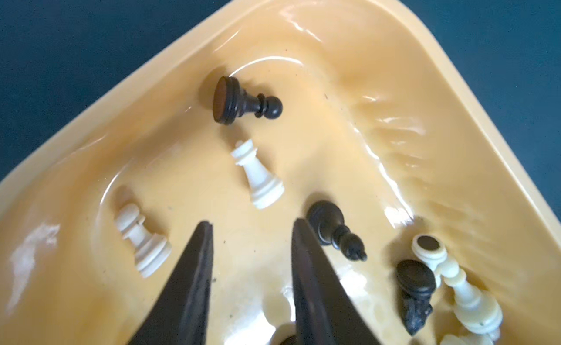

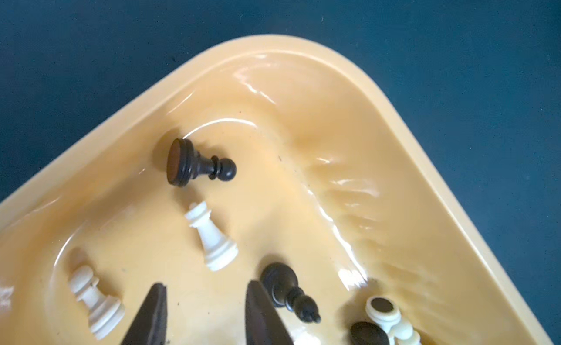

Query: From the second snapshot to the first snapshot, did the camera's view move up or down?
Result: down
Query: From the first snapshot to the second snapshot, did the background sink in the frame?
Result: yes
